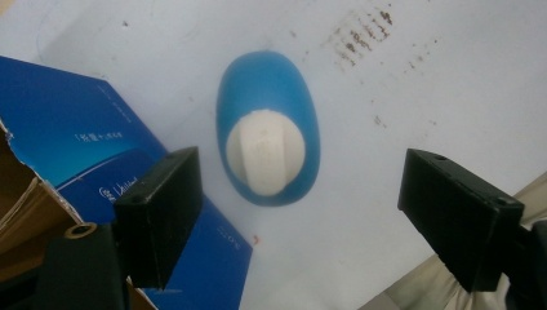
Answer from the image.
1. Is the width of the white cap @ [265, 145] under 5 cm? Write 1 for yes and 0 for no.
1
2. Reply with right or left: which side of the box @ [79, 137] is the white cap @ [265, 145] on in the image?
right
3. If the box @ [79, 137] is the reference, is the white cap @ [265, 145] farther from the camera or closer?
closer
